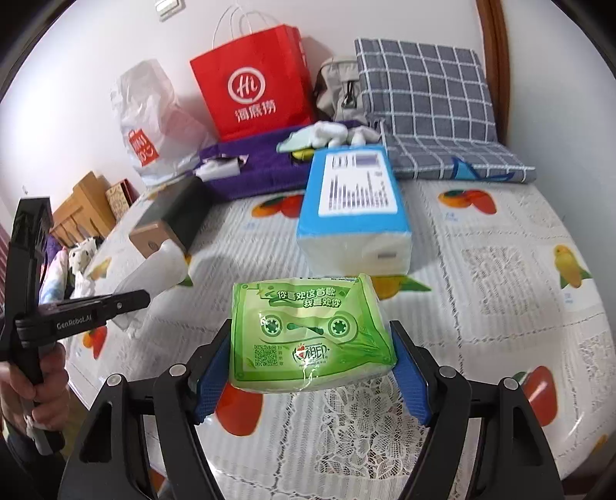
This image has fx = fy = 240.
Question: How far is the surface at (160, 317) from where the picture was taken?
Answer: 22.2 cm

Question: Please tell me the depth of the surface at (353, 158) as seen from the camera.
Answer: 23.9 cm

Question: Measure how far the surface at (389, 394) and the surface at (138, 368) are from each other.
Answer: 24.5 cm

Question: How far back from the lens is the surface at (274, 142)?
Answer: 45.2 cm

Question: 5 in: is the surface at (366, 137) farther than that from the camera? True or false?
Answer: true

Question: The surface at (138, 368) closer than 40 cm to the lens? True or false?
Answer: true

